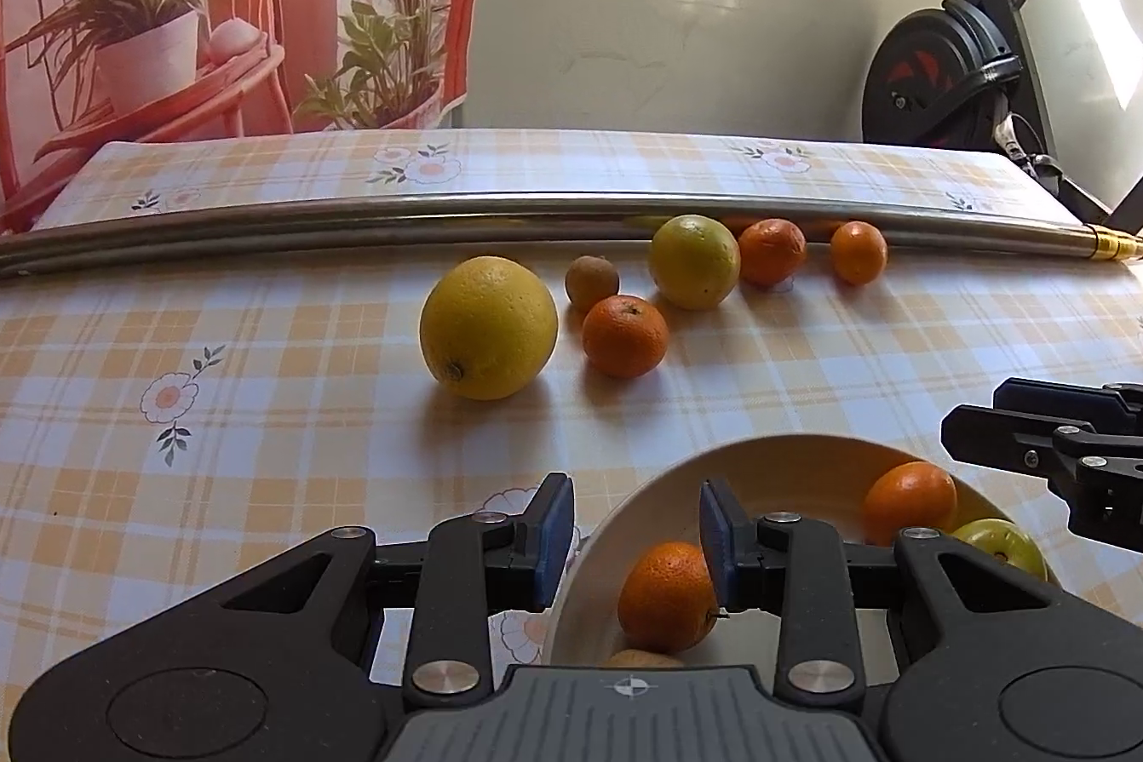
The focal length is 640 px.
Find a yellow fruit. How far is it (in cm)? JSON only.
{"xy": [694, 253], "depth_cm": 30.4}
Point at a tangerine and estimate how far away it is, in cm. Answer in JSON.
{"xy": [623, 329], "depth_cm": 27.1}
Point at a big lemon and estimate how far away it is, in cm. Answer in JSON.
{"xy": [491, 322], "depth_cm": 23.4}
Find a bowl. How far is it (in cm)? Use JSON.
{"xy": [812, 476], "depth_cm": 23.8}
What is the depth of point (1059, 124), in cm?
110.1
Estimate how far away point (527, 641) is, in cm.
19.2
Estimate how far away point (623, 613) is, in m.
0.179
